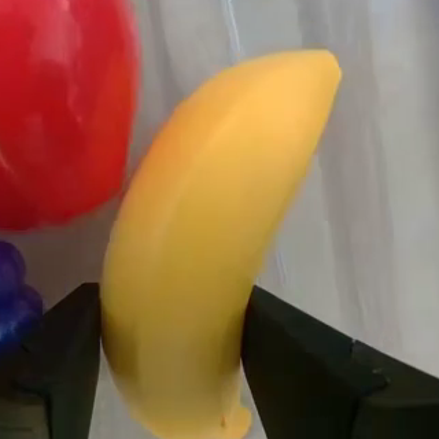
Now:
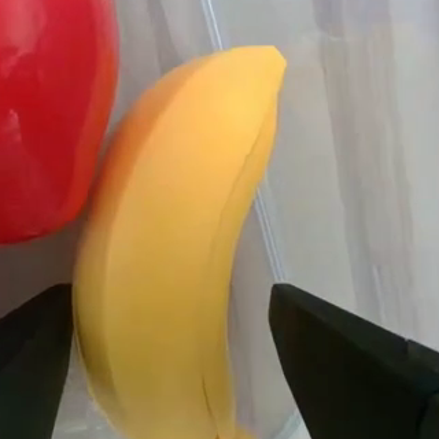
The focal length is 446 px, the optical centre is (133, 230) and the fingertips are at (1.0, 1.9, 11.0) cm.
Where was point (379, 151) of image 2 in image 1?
[360, 151]
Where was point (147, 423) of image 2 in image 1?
[160, 404]
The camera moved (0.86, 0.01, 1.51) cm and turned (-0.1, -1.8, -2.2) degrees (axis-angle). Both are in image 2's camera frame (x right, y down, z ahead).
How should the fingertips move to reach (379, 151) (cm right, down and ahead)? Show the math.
Match in image 1: (360, 151)
Lens distortion: small
With the camera's turn undone = (360, 151) rotated by (0.1, 1.8, 2.2) degrees = (381, 158)
Shift in y = 158 − 151 = 7 px, too small to triangulate
Estimated depth ≈ 13.0 cm
Right of the camera = (x − centre x) × depth / focal length = (379 − 133) × 13.0 / 446 = 7.2 cm
Down from the camera = (y − centre y) × depth / focal length = (151 − 230) × 13.0 / 446 = -2.3 cm
From the fingertips = (right, down, depth) − fingertips = (7.2, -2.3, 13.0) − (1.0, 1.9, 11.0) = (6.2, -4.2, 2.0) cm
Is that point where the fingertips would close? no
